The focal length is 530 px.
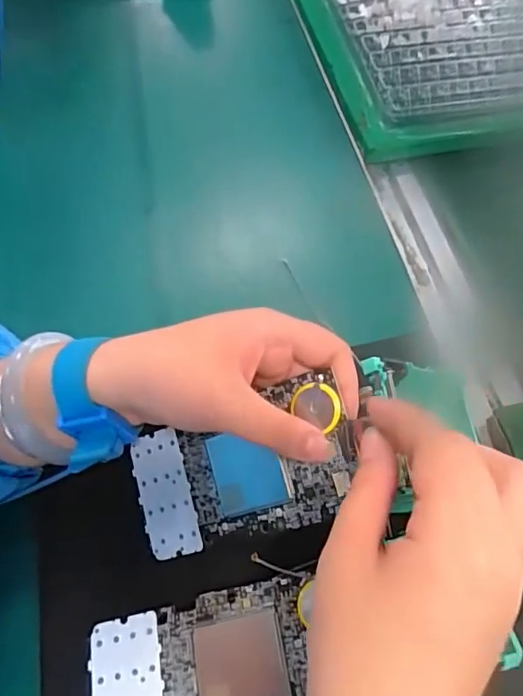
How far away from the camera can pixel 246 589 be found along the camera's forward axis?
26.4 cm

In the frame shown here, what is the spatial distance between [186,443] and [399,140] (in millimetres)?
317

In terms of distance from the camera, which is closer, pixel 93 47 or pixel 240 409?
pixel 240 409

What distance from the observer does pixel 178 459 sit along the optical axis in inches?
11.14

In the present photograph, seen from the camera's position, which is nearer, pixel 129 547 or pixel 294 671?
pixel 294 671

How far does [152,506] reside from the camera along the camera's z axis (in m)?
0.289

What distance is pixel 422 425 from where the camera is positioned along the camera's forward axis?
0.187m

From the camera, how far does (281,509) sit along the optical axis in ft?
0.819

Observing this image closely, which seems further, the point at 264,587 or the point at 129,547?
the point at 129,547

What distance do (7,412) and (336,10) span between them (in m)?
0.519

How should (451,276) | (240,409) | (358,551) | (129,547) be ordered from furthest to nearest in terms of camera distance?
(451,276) → (129,547) → (240,409) → (358,551)

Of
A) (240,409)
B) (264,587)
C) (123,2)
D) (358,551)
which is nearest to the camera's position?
(358,551)

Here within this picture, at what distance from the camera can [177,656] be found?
0.842 ft

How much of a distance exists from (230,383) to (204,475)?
6.7 centimetres

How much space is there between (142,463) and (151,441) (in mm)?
13

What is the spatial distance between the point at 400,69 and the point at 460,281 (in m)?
0.203

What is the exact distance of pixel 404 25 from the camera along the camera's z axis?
20.16 inches

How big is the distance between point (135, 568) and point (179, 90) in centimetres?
57.9

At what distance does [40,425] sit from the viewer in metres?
0.269

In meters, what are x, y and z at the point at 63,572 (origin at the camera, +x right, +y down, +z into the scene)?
(-0.136, 0.158, 0.380)

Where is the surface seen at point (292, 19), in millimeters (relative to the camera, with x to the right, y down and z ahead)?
(36, -359, 584)

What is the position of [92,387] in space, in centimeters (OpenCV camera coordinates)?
(-7.7, 1.9, 25.2)

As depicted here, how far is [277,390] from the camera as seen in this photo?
0.837 ft
